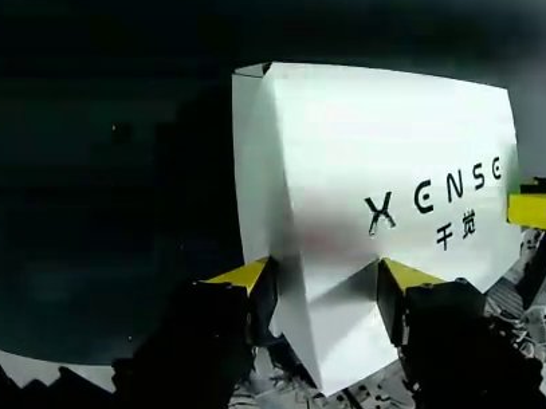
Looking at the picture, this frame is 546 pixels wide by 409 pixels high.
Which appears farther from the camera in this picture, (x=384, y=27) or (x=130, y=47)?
(x=384, y=27)

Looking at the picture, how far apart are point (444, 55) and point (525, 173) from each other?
10.85 inches

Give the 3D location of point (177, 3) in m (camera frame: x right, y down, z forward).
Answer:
(-0.052, -0.093, 0.107)

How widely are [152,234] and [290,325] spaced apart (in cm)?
9.0

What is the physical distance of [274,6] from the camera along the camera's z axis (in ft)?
0.397

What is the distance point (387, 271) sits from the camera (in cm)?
9.6

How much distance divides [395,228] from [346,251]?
0.081 feet

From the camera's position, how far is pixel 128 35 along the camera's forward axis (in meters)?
0.107

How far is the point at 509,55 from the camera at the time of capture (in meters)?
0.189

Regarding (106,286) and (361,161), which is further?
(106,286)

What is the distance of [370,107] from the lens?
0.098 meters

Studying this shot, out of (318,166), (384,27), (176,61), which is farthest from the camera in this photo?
(384,27)

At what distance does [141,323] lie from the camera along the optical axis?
17.5cm

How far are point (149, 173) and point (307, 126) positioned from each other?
0.092m

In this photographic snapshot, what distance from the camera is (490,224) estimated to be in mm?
142

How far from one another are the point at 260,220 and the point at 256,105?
45 millimetres

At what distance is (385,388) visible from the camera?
86.78 inches

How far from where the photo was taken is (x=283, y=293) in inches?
4.50

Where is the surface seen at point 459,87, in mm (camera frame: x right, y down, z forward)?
(102, -63, 122)

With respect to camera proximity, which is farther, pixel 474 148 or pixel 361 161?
pixel 474 148

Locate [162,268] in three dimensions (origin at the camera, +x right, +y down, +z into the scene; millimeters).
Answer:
(-69, 41, 163)

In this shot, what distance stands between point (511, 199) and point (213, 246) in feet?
0.630

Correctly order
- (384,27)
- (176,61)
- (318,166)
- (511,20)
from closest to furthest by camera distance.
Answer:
(318,166) < (176,61) < (384,27) < (511,20)
